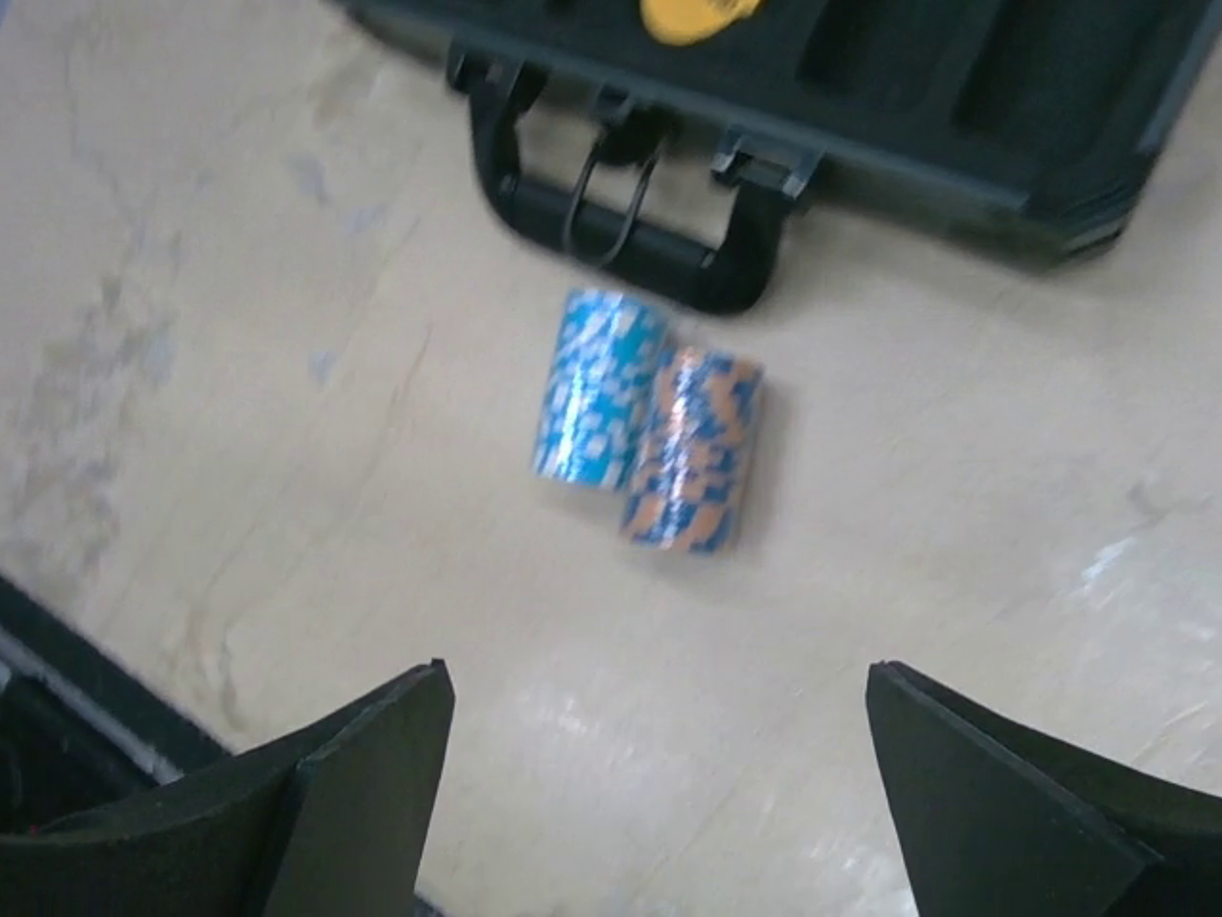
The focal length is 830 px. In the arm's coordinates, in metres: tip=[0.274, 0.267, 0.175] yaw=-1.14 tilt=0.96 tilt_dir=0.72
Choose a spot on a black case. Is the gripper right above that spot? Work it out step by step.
Black case: pixel (957, 113)
Spot straight below the gripper: (825, 640)
Offset right in the picture ≈ 0.056 m
Offset up in the picture ≈ 0.156 m
Picture right, in the arm's axes = (cos(yaw), sin(yaw)) = (cos(-1.14), sin(-1.14)) = (0.418, -0.909)
Picture up, in the arm's axes = (-sin(yaw), cos(yaw)) = (0.909, 0.418)
Move = offset right · picture right + offset up · picture up = 0.056 · (0.418, -0.909) + 0.156 · (0.909, 0.418) = (0.165, 0.014) m
Target = tip + move = (0.274, 0.267) + (0.165, 0.014) = (0.439, 0.281) m
Length of the move = √(0.165² + 0.014²) = 0.166 m
Lined up (within 0.02 m)? 0.166 ≥ 0.02, so no
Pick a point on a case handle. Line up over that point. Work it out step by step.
Case handle: pixel (709, 277)
Spot straight below the gripper: (825, 640)
Offset right in the picture ≈ -0.032 m
Offset up in the picture ≈ 0.129 m
Picture right, in the arm's axes = (cos(yaw), sin(yaw)) = (cos(-1.14), sin(-1.14)) = (0.418, -0.909)
Picture up, in the arm's axes = (-sin(yaw), cos(yaw)) = (0.909, 0.418)
Move = offset right · picture right + offset up · picture up = -0.032 · (0.418, -0.909) + 0.129 · (0.909, 0.418) = (0.104, 0.083) m
Target = tip + move = (0.274, 0.267) + (0.104, 0.083) = (0.378, 0.350) m
Length of the move = √(0.104² + 0.083²) = 0.133 m
Lined up before moving (within 0.02 m)? 0.133 ≥ 0.02, so no
